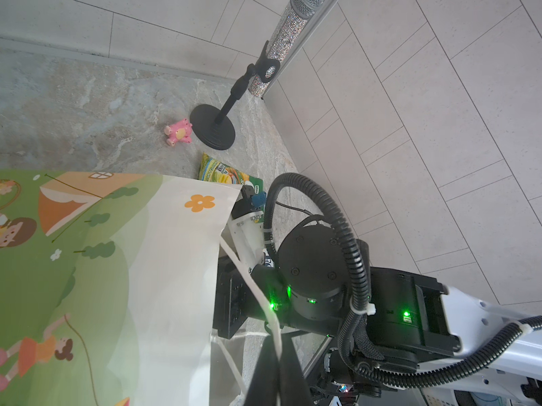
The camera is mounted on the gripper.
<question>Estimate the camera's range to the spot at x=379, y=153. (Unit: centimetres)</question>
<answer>It's roughly 64.1 cm from the lens.</answer>
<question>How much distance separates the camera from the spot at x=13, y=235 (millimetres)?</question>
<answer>That's 177 mm.</answer>
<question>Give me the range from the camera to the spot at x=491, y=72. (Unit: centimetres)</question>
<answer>It's about 47.6 cm away.</answer>
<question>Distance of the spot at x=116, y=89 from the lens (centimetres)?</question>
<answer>46.1 cm or so.</answer>
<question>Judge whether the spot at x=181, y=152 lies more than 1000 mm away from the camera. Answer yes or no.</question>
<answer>no</answer>
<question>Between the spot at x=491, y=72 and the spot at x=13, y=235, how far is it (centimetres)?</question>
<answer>Approximately 77.5 cm.</answer>
